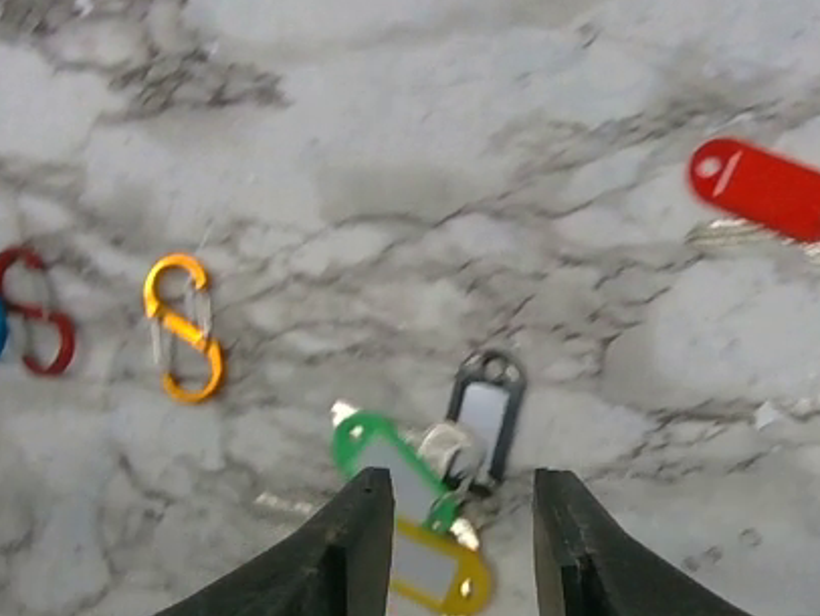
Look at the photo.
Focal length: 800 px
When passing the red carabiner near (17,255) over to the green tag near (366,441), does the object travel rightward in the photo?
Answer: yes
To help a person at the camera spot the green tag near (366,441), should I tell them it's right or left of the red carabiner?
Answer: right
